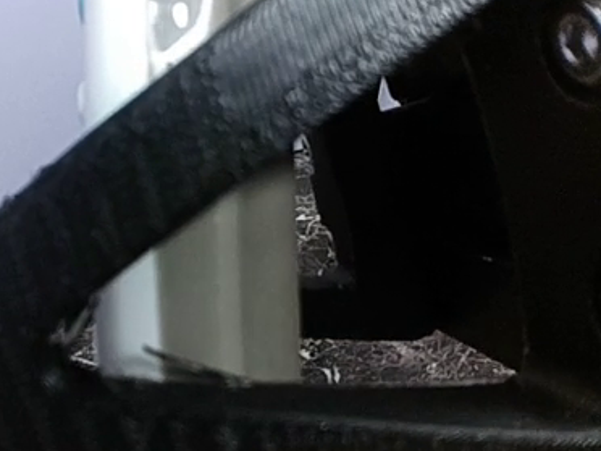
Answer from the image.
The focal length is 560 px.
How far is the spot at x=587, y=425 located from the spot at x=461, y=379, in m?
Around 0.474 m
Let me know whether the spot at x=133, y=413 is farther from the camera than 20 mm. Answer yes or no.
Yes
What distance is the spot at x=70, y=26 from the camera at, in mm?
Around 553 mm
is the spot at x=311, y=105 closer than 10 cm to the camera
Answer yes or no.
Yes
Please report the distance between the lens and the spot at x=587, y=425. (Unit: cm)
Around 4.6 cm
